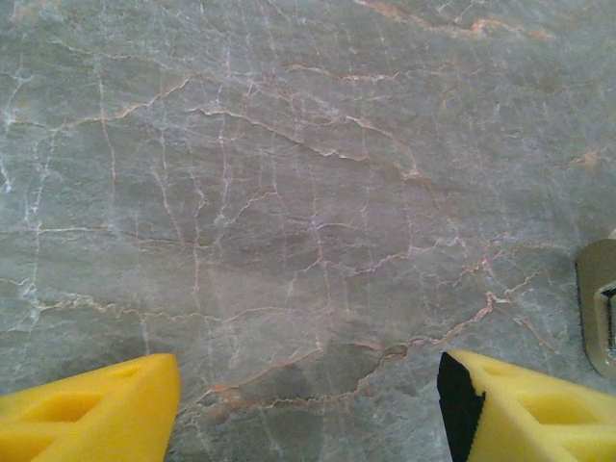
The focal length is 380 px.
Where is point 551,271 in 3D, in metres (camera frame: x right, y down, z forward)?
(0.129, 0.021, 0.194)

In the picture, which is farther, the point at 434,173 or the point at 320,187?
the point at 434,173

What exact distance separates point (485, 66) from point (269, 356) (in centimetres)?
21.9

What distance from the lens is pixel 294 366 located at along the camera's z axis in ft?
0.408

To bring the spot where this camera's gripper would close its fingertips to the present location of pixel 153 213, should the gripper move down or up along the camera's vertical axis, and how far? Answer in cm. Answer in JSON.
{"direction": "up", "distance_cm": 4.1}

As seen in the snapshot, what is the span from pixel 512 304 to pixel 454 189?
0.197 ft

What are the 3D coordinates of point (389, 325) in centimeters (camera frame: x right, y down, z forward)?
(3.3, 3.6, 14.4)

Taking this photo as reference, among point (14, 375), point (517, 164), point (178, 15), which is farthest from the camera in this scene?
point (517, 164)

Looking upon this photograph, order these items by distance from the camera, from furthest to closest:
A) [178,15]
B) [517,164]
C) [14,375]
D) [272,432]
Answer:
[517,164] > [178,15] > [272,432] > [14,375]

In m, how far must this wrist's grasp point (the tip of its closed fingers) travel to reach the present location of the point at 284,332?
0.034

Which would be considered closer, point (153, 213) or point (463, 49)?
point (153, 213)

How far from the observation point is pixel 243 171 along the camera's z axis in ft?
0.461

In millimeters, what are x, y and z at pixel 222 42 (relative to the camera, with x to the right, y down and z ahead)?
(-33, -78, 156)

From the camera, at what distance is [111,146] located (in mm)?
124

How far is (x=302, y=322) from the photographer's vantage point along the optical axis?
0.428 feet

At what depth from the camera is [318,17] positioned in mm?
185

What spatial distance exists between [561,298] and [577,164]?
101 millimetres

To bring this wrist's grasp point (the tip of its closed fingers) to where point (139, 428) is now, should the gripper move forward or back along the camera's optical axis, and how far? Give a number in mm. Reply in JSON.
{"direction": "back", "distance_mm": 18}

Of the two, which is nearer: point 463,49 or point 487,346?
point 487,346

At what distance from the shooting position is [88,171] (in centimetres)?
11.8

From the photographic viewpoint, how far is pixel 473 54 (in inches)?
9.09

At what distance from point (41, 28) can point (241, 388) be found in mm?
136

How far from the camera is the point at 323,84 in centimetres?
17.2

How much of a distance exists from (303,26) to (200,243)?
0.120 metres

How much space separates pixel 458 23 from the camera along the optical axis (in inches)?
9.31

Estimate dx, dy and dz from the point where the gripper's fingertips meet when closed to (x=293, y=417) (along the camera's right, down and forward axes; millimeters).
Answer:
(-4, 24, 25)

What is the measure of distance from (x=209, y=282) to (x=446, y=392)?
0.075 metres
